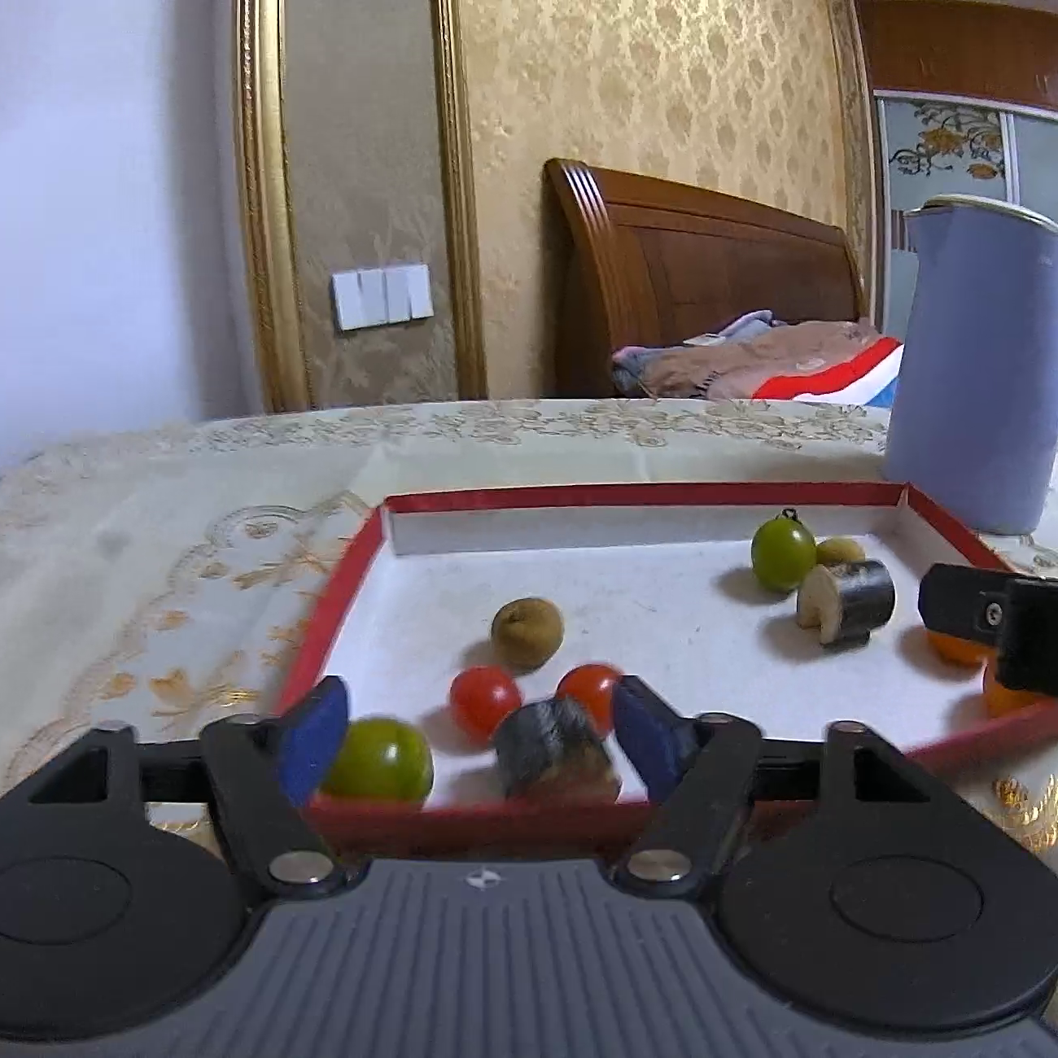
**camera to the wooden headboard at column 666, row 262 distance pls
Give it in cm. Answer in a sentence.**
The estimated depth of the wooden headboard at column 666, row 262 from the camera is 126.1 centimetres.

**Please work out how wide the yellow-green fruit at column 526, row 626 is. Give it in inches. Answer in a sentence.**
To grasp the yellow-green fruit at column 526, row 626, the gripper must open about 1.1 inches.

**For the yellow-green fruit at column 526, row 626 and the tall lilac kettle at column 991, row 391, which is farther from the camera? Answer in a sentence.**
Out of the yellow-green fruit at column 526, row 626 and the tall lilac kettle at column 991, row 391, the one further from the camera is the tall lilac kettle.

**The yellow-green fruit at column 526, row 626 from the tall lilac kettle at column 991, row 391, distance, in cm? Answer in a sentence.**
The distance from the yellow-green fruit at column 526, row 626 to the tall lilac kettle at column 991, row 391 is 36.3 centimetres.

